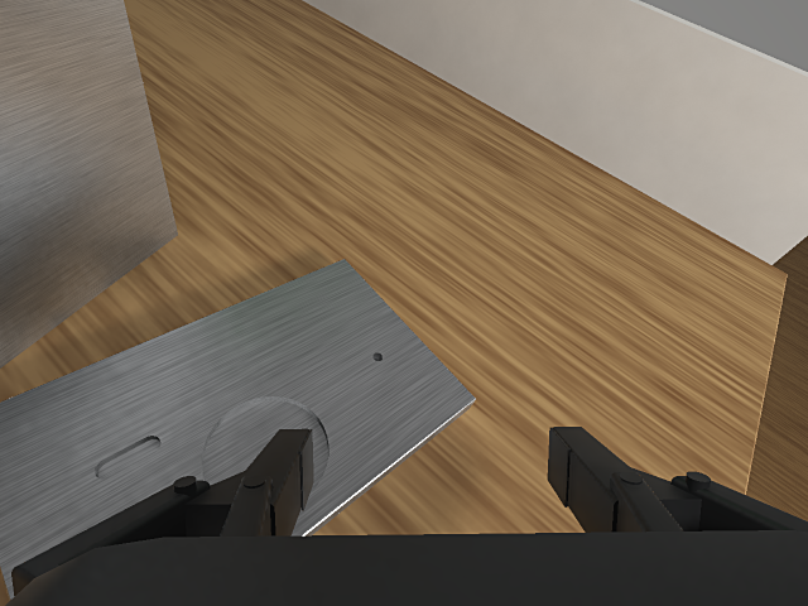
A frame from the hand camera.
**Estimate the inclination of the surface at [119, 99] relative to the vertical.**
0°

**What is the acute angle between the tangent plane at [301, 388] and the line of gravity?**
90°

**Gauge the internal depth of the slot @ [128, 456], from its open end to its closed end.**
0.4cm

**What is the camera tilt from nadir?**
42°

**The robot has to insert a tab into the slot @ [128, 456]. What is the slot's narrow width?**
0.8cm

